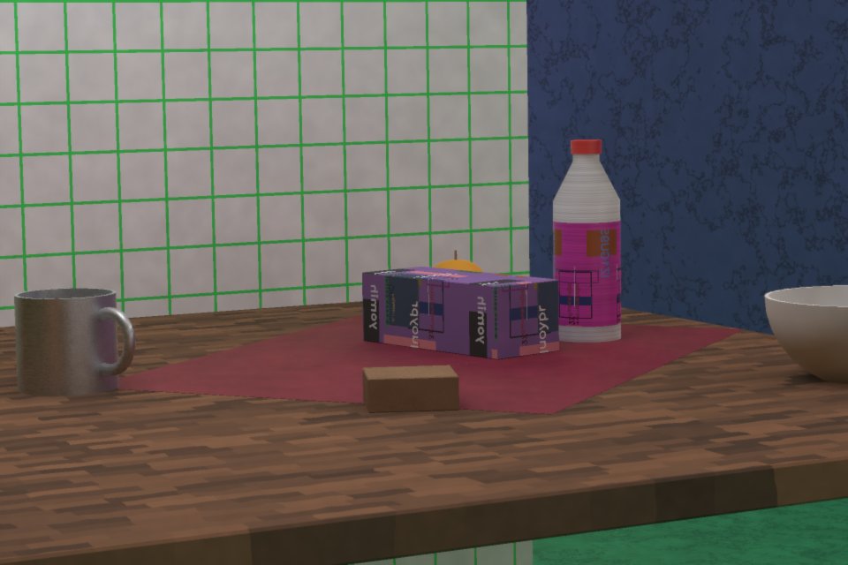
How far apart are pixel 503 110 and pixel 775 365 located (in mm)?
717

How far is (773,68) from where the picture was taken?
600.6 centimetres

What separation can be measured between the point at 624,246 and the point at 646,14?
2.362ft

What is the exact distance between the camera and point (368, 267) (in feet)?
8.059

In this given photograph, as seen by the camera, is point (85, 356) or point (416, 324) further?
point (416, 324)

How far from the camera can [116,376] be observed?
1.815 metres

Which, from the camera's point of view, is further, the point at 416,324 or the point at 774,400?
the point at 416,324

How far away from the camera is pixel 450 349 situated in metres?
2.002

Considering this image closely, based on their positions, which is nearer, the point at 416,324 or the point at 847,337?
the point at 847,337

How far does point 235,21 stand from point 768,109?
387.2cm

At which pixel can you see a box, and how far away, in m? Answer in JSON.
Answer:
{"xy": [461, 312], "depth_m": 1.987}

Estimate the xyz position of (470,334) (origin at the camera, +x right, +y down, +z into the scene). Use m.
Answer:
(0.043, 0.048, 1.980)

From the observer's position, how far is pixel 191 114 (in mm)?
2341

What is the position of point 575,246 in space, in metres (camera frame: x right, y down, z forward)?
(0.147, -0.035, 2.059)

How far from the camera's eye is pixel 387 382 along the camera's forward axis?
1667 mm

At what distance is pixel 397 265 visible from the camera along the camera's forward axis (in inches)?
97.35

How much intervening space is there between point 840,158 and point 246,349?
4019 millimetres

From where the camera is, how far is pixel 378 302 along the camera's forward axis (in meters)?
2.079
